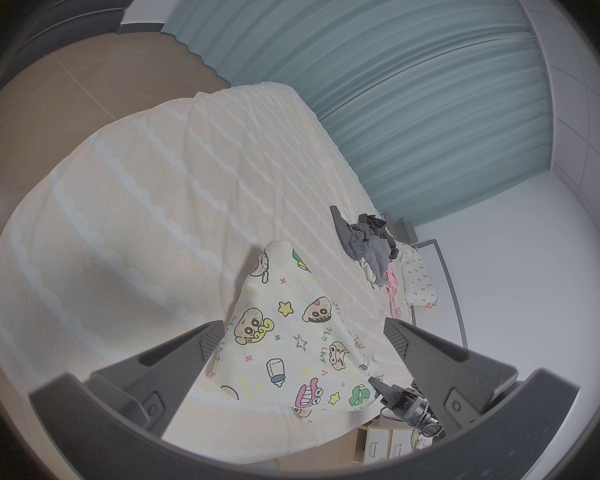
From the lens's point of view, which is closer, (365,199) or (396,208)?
(365,199)

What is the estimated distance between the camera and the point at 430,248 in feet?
5.311

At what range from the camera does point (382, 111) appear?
1.073 metres

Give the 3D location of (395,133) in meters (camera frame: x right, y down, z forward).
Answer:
(0.810, -0.903, 1.191)

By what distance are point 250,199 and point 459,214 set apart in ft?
7.791

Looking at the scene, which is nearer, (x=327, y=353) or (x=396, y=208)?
(x=327, y=353)

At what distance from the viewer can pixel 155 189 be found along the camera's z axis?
17.7 cm

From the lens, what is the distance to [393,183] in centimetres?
156.5

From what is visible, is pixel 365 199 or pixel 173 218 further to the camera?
pixel 365 199

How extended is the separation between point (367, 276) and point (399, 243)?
118.8cm

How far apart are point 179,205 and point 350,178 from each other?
1.042 metres

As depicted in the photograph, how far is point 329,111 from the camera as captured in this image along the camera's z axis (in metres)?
1.149

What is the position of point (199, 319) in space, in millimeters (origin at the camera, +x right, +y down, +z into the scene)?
(-118, 94, 173)

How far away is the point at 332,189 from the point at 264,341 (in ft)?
2.042

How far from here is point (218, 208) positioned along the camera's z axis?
0.250 metres

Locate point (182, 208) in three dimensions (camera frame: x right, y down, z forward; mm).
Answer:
(-160, -43, 202)

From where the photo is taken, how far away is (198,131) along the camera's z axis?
10.10 inches

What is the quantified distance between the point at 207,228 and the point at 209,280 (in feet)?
0.242

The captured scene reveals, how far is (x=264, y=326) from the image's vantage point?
0.192 m

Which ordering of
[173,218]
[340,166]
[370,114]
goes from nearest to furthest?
[173,218]
[340,166]
[370,114]

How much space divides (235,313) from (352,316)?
38.7cm

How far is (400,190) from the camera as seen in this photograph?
5.285 feet

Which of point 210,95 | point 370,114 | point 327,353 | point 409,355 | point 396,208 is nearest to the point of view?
point 409,355
